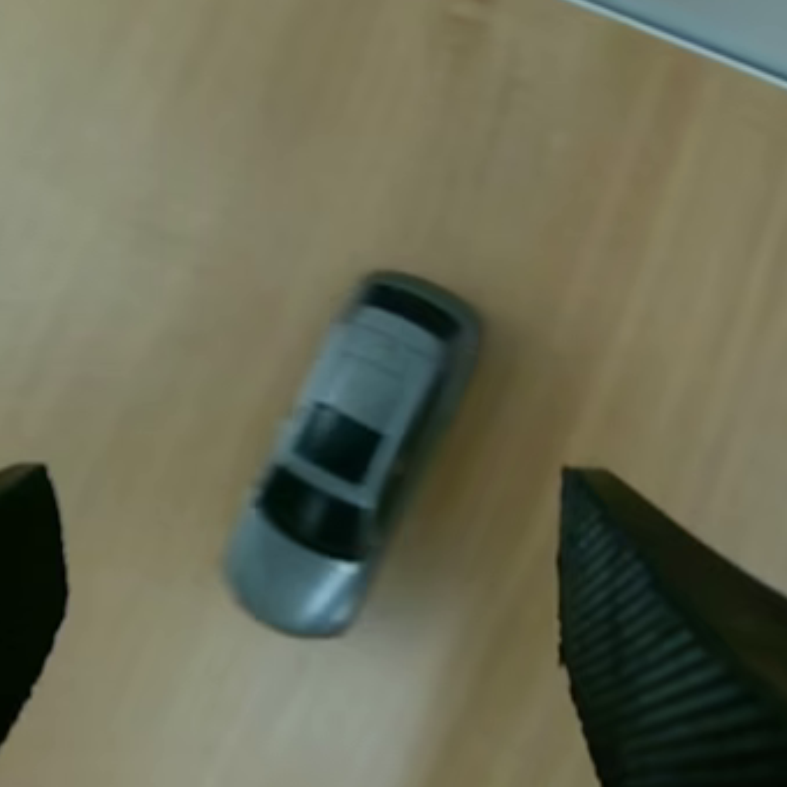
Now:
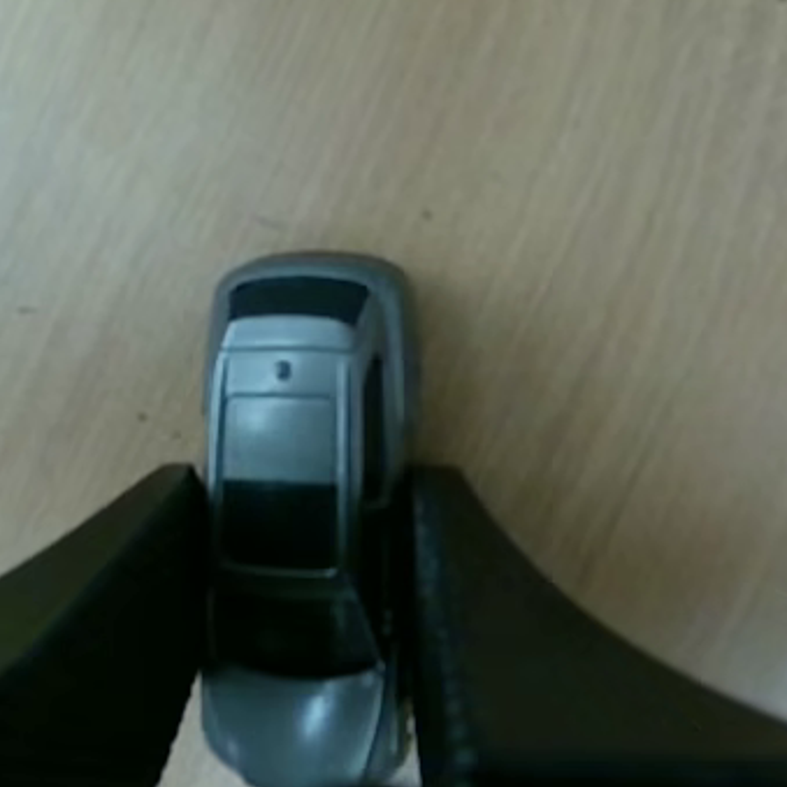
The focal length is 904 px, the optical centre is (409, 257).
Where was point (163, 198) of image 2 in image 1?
[101, 221]
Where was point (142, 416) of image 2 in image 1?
[83, 377]
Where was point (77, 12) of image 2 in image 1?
[41, 92]
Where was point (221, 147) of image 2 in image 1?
[143, 185]
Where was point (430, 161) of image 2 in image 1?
[288, 193]
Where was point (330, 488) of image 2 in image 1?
moved
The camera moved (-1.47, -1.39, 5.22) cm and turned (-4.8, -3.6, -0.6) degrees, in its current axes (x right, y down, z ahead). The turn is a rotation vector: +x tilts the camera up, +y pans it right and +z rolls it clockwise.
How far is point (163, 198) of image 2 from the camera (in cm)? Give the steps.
Match in image 1: (101, 221)
Lens distortion: small
With the camera's turn undone = (101, 221) rotated by (4.8, 3.6, 0.6) degrees = (162, 143)
Shift in y = 143 - 198 = -55 px
Pixels from centre = 143 - 257 = -114 px
Depth = (focal length × move down - pixels from centre × move ahead) / shift = (904 × (-1.39) - (-114) × 5.22) / (-55) = (-1256.56 - (-595.08)) / (-55) = -661.48 / (-55) = 12.0 cm
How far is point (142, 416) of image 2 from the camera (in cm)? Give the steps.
Match in image 1: (83, 377)
Lens distortion: small
With the camera's turn undone = (83, 377) rotated by (4.8, 3.6, 0.6) degrees = (147, 296)
Shift in y = 296 - 416 = -120 px
Pixels from centre = 296 - 257 = 39 px
Depth = (focal length × move down - pixels from centre × move ahead) / shift = (904 × (-1.39) - 39 × 5.22) / (-120) = (-1256.56 - 203.58) / (-120) = -1460.14 / (-120) = 12.2 cm
